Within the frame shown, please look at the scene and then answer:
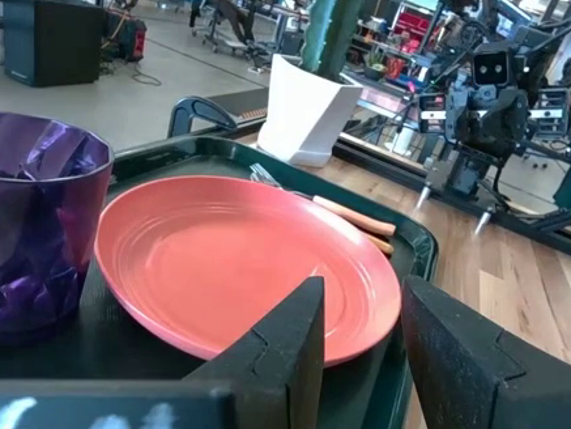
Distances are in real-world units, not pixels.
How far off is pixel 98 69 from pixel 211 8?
9.060ft

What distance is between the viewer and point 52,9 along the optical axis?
3084mm

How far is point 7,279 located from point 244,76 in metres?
5.196

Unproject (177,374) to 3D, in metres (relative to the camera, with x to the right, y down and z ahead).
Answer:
(-0.067, 0.100, 0.270)

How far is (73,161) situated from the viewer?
10.62 inches

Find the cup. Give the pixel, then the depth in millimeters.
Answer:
(5, 220), 214 millimeters

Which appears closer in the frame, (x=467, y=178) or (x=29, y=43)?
(x=467, y=178)

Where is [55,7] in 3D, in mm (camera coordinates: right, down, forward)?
(-1573, -1426, 3099)

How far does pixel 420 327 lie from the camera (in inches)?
3.44

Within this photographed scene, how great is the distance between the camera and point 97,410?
0.124 ft

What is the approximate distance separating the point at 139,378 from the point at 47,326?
63 millimetres

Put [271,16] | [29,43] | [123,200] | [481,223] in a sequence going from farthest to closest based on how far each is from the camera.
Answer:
[271,16]
[29,43]
[481,223]
[123,200]

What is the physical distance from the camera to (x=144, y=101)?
3516mm

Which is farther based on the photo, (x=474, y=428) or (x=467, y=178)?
(x=467, y=178)

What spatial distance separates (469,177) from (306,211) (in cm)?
37.6

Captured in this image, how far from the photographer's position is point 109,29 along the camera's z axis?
3.964 m

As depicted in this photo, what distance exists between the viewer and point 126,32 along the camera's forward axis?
407.2cm

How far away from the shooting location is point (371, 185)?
69.2cm
